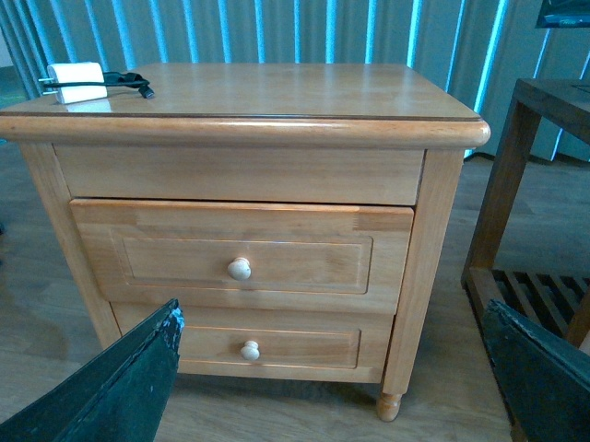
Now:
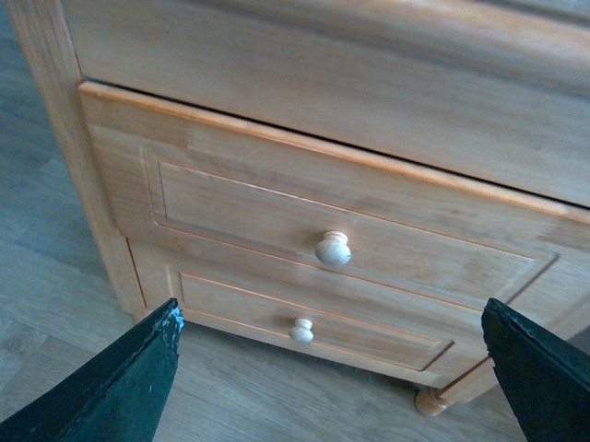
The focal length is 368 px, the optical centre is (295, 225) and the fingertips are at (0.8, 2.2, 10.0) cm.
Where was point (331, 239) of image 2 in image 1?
[236, 262]
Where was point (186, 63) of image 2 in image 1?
[127, 176]
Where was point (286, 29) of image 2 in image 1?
[174, 148]
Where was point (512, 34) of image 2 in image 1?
[269, 128]
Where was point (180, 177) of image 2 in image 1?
[136, 245]
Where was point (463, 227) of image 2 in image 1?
[310, 234]
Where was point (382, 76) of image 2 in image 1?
[228, 160]
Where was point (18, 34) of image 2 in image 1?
[35, 181]
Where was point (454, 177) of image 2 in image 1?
[290, 204]
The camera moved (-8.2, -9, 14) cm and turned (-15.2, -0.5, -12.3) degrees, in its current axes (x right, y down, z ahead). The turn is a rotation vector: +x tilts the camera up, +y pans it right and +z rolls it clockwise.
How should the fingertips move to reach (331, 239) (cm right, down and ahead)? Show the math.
Match in image 1: (236, 262)
Lens distortion: small
Without the rotation = (236, 262) rotated by (15.2, 0.5, 12.3) degrees = (243, 151)
Disparity in x = 243 - 331 = -88 px
Pixels from centre = 243 - 295 = -52 px
Depth = (focal length * move right - pixels from centre * move ahead) / disparity = (368 * (-8.2) - (-52) * 14) / (-88) = (-3017.6 - (-728)) / (-88) = -2289.6 / (-88) = 26.0 cm
Right of the camera = (x - centre x) * depth / focal length = (331 - 295) * 26.0 / 368 = 2.5 cm
Down from the camera = (y - centre y) * depth / focal length = (239 - 225) * 26.0 / 368 = 1.0 cm
Offset = (right, down, depth) - fingertips = (2.5, 1.0, 26.0) - (0.8, 2.2, 10.0) = (1.7, -1.2, 16.0) cm
Between the fingers? no
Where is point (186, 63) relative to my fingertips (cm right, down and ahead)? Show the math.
Match in image 1: (127, 176)
Lens distortion: small
Without the rotation = (127, 176) rotated by (15.2, 0.5, 12.3) degrees = (143, 33)
Disparity in x = 143 - 186 = -43 px
Pixels from centre = 143 - 295 = -152 px
Depth = (focal length * move right - pixels from centre * move ahead) / disparity = (368 * (-8.2) - (-152) * 14) / (-43) = (-3017.6 - (-2128)) / (-43) = -889.6 / (-43) = 20.7 cm
Right of the camera = (x - centre x) * depth / focal length = (186 - 295) * 20.7 / 368 = -6.1 cm
Down from the camera = (y - centre y) * depth / focal length = (63 - 225) * 20.7 / 368 = -9.1 cm
Offset = (right, down, depth) - fingertips = (-6.1, -9.1, 20.7) - (0.8, 2.2, 10.0) = (-6.9, -11.3, 10.7) cm
Between the fingers? no
